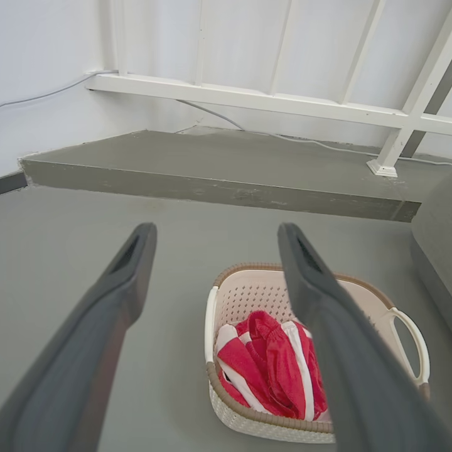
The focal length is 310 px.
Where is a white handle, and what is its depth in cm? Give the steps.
Location: (214, 290)
Edge pixels: (207, 362), (212, 287)
Size in pixels = √((212 − 207)² + (362 − 287)²) = 75 px
Physical size ≈ 10.1 cm
Distance = focal length × physical size / size in pixels = 310 × 10.1 / 75 = 41.7 cm
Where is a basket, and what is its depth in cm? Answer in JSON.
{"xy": [250, 290], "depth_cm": 52.1}
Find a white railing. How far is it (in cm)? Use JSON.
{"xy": [406, 120], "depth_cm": 81.9}
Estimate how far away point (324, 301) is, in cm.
7.5
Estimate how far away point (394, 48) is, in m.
0.91
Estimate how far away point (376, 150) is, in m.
1.06
